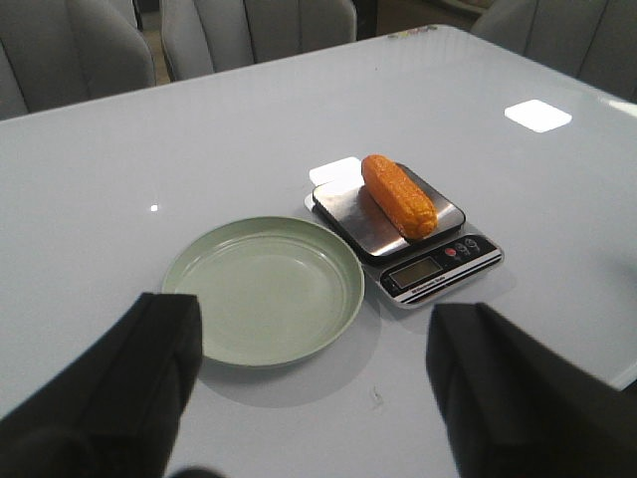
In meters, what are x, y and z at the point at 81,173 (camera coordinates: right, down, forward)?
(-0.327, -0.059, 0.676)

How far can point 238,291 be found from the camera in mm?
502

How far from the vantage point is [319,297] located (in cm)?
49.4

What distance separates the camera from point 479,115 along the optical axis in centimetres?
81.4

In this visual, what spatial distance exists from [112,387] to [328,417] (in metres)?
0.36

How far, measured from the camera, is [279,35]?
1.25 meters

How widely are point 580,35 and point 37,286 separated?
1.16 m

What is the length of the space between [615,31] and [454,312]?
3.929 feet

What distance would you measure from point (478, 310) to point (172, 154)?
2.191 feet

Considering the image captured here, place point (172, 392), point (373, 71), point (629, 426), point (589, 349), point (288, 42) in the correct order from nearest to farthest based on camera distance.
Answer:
point (629, 426) → point (172, 392) → point (589, 349) → point (373, 71) → point (288, 42)

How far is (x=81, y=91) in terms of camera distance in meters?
1.05

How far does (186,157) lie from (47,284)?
0.27m

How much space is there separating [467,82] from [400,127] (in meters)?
0.22

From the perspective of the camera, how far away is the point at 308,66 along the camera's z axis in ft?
3.17

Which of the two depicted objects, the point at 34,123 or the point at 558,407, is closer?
the point at 558,407

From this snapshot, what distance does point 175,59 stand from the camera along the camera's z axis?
3.511 ft

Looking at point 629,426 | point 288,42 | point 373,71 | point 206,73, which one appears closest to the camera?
point 629,426

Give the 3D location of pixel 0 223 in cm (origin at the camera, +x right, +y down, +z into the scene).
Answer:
(-38.5, 0.8, 59.5)

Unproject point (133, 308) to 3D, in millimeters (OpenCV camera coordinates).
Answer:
(-39, 19, 102)

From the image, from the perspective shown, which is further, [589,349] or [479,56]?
[479,56]

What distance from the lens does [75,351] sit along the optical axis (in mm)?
456

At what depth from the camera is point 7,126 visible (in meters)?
0.77

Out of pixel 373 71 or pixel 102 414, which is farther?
pixel 373 71
